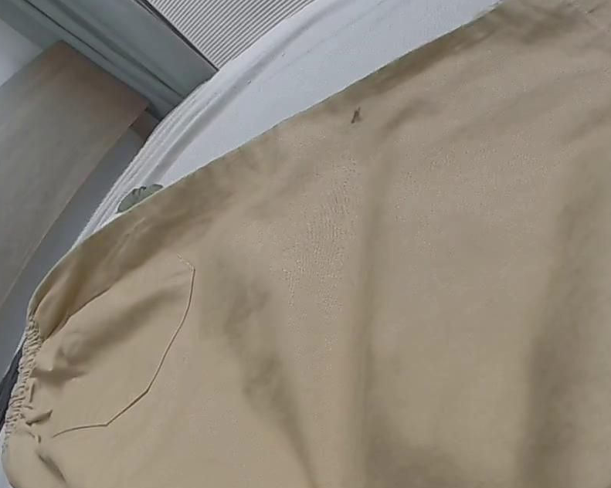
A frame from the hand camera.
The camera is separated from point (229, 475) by 14.5 cm.
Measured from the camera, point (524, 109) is 16.8 cm away.
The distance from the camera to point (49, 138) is 110.2 cm.
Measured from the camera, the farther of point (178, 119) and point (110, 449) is point (178, 119).
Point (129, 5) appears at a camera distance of 114.8 cm.
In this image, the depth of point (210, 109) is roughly 61.6 cm.
